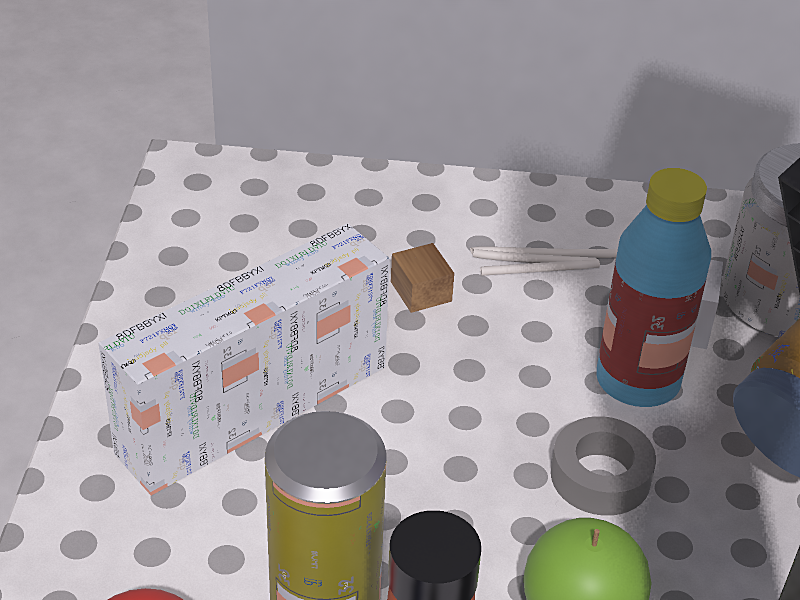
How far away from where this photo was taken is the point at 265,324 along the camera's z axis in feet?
2.520

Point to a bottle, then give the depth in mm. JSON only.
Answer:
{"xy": [656, 293], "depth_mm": 790}

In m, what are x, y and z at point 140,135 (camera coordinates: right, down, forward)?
(-0.371, -0.235, 2.097)

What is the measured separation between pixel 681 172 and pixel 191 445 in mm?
299

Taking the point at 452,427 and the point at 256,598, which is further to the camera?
the point at 452,427

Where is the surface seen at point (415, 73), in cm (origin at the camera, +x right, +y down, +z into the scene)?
(1.3, -19.4, 125.6)

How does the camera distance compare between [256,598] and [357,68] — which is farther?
[357,68]

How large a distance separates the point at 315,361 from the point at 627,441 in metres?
0.177

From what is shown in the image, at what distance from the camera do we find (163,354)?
744 millimetres

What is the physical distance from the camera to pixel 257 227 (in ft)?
3.137

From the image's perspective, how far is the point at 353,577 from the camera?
660 mm

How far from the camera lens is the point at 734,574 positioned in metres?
0.762

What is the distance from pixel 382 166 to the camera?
1010 millimetres

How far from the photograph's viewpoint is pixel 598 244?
956 millimetres

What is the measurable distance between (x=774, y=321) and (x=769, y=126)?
418mm

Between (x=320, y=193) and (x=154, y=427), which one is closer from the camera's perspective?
(x=154, y=427)

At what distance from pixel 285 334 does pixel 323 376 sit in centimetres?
5.4

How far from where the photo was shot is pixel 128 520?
2.537 feet
